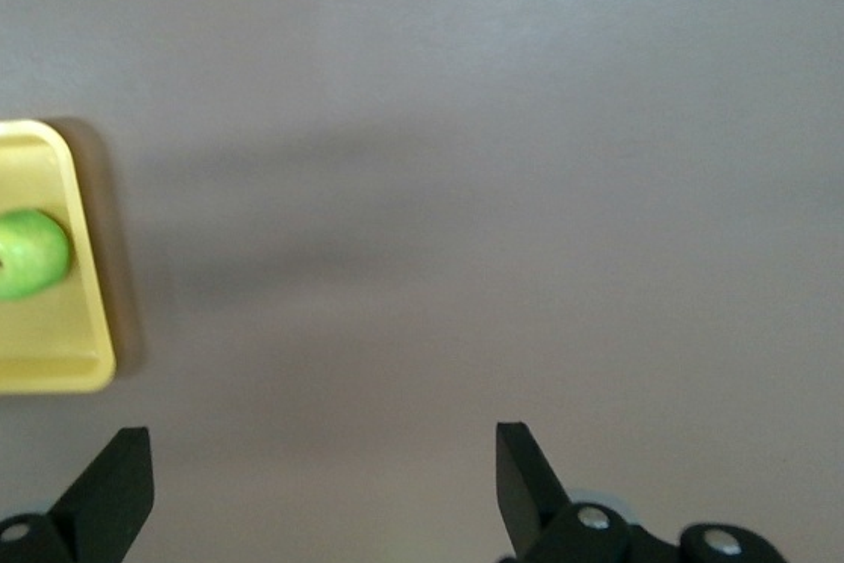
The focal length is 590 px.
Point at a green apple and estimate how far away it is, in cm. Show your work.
Location: (18, 253)
Edge pixels: (4, 213), (31, 294)
Span in pixels = √((31 - 4)² + (294 - 213)²) = 85 px
Physical span ≈ 7.4 cm
Distance = focal length × physical span / span in pixels = 590 × 7.4 / 85 = 51.4 cm
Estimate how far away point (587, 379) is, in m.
0.54
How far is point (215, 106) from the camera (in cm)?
51.2
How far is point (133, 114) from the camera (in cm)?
52.2
